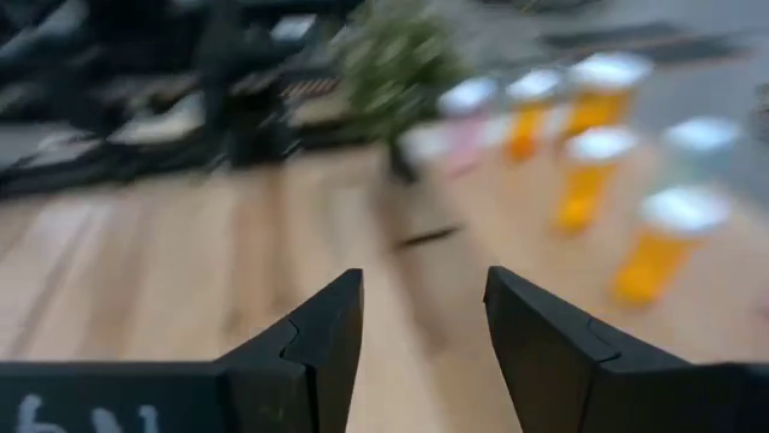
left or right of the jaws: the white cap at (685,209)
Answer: Right, as far as I can tell.
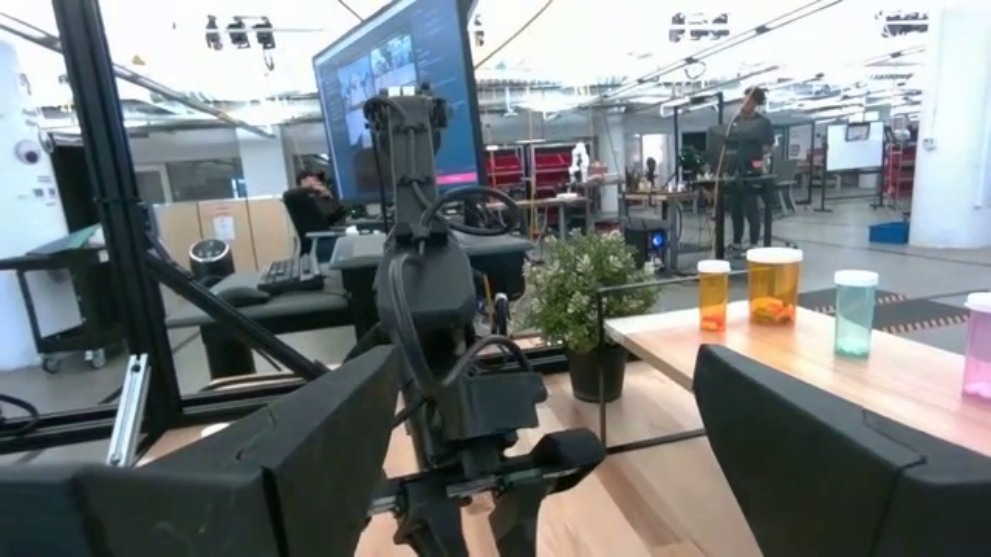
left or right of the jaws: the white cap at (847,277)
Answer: Right, as far as I can tell.
